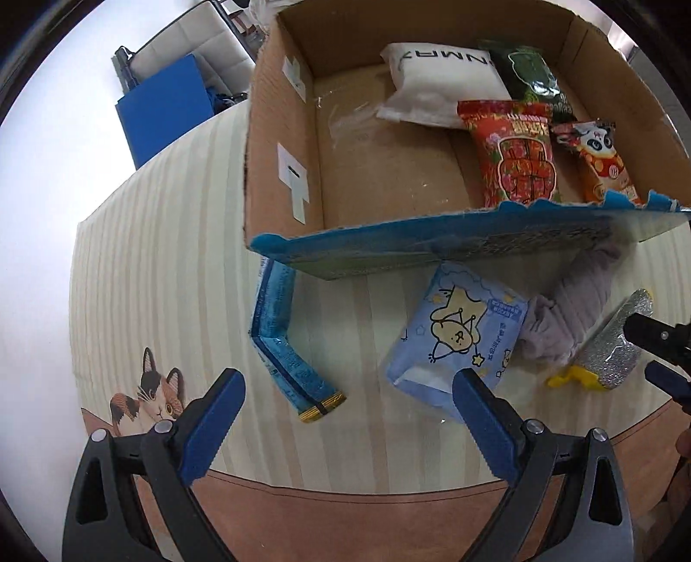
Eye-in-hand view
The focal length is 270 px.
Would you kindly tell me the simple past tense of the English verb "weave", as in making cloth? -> Wove
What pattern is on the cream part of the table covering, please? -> Vertical stripes
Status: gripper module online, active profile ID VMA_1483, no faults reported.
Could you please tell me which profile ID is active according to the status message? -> VMA_1483
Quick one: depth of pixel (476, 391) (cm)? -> 8.3 centimeters
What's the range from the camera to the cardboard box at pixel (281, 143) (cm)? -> 14.2 centimeters
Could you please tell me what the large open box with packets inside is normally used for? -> It is normally used for storing or carrying things.
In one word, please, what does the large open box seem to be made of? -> Cardboard
